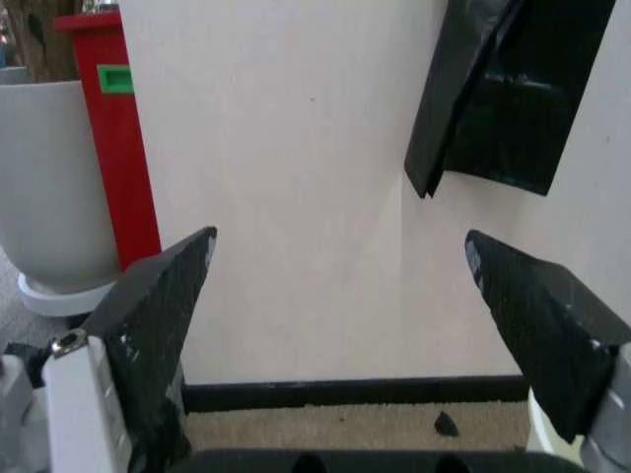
### How much further away from here is the spot at pixel (350, 329) than the bag located at (513, 95) in inches?
7.9

### I need to know which is nearer the camera, the spot at pixel (411, 340) or the spot at pixel (190, 108).
spot at pixel (190, 108)

